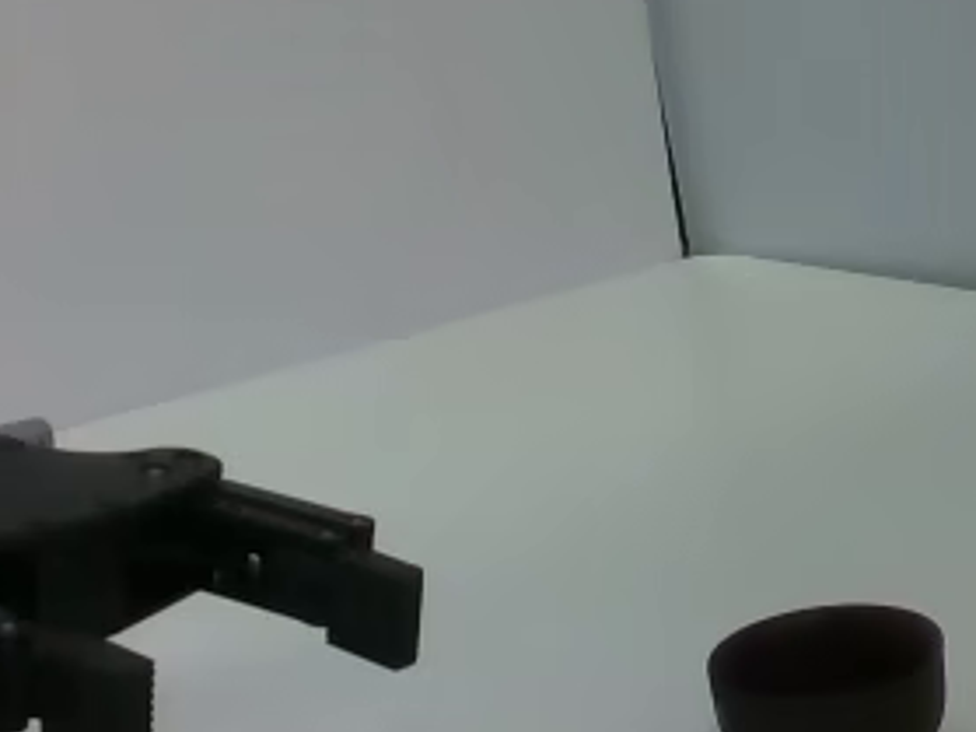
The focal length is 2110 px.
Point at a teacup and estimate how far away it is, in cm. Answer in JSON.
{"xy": [827, 691], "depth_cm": 47.1}
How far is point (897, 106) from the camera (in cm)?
88.4
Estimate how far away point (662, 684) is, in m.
0.52
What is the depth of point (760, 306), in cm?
91.0
